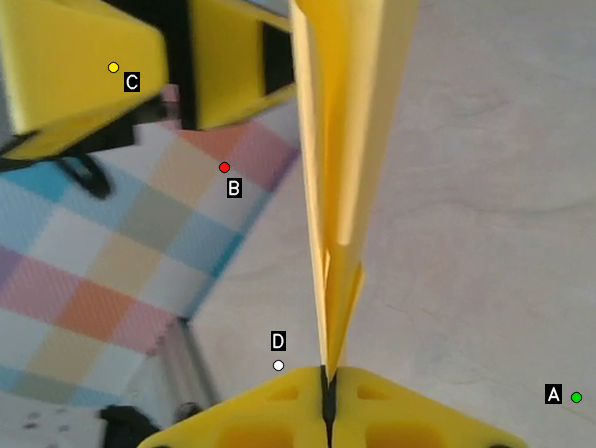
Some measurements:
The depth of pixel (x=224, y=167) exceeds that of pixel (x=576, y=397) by nineteen inches.
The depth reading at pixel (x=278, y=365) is twenty-two inches.
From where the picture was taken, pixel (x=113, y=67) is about five inches away.
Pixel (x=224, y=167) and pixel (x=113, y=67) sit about twenty-six inches from each other.
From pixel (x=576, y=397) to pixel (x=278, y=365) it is thirteen inches.
